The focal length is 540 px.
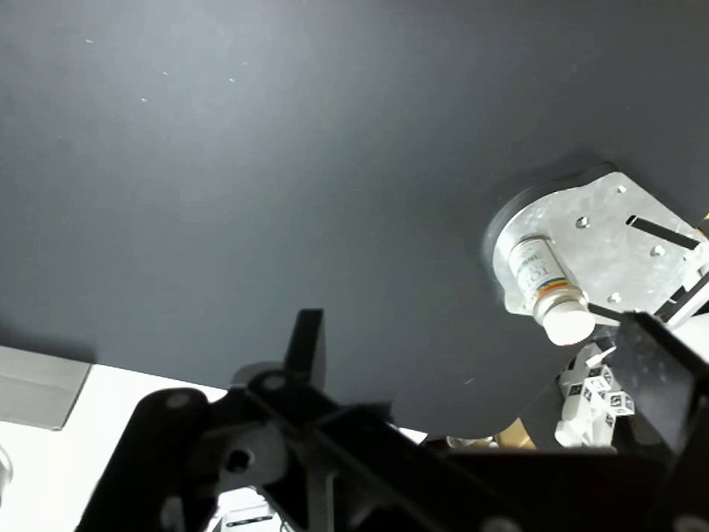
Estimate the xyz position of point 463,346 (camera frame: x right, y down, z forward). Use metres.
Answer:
(0.135, 0.100, 0.666)

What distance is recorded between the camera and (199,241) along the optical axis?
21.56 inches

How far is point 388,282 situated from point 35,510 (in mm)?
550

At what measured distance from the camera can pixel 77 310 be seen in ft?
1.95

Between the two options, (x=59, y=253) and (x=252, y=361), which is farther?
(x=252, y=361)

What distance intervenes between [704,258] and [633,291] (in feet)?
0.26

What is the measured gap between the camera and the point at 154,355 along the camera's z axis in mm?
643

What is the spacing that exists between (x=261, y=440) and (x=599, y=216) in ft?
1.65

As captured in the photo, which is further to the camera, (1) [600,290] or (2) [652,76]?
(1) [600,290]

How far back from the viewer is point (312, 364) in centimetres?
12.6

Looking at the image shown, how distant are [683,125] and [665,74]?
59 millimetres

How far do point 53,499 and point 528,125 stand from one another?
0.73m

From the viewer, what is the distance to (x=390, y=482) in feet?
0.26

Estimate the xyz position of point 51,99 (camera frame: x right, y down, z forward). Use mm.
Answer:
(-249, -137, 456)

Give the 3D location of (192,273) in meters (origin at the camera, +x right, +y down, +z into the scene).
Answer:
(-0.169, 0.008, 0.572)

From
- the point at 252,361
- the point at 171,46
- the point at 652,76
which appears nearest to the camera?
the point at 171,46

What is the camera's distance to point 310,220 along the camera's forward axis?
54.0cm

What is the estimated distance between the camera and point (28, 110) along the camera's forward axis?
1.508 feet

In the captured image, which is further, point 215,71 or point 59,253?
point 59,253

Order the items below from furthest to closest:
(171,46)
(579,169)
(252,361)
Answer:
(252,361) → (579,169) → (171,46)

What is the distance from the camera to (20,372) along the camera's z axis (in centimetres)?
60.5

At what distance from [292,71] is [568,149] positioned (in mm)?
265

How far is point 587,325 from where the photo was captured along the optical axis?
46.7 centimetres
